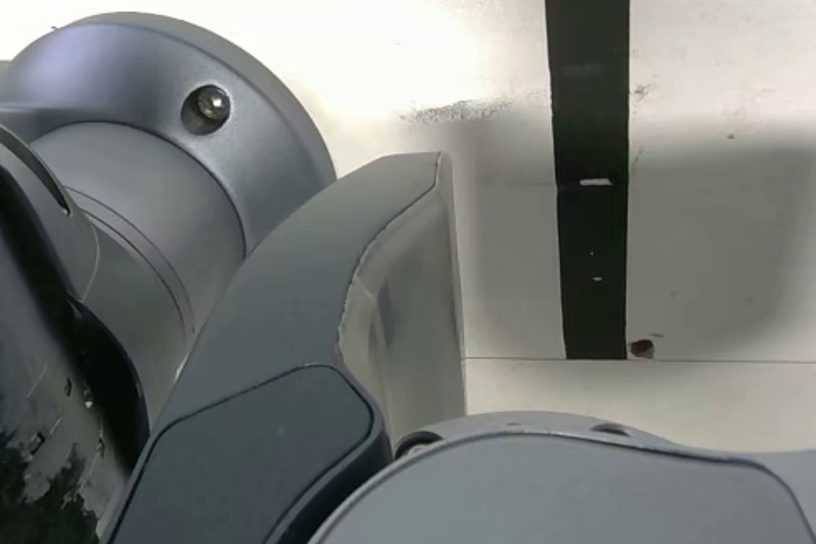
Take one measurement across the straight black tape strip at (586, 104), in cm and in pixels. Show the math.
Physical size: about 1.9 cm
Opposite edges: (552, 104), (628, 104)
Size in the image = 628 - 552 = 76 px
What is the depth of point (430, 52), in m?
0.167
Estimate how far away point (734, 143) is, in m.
0.169
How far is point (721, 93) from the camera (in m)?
0.162
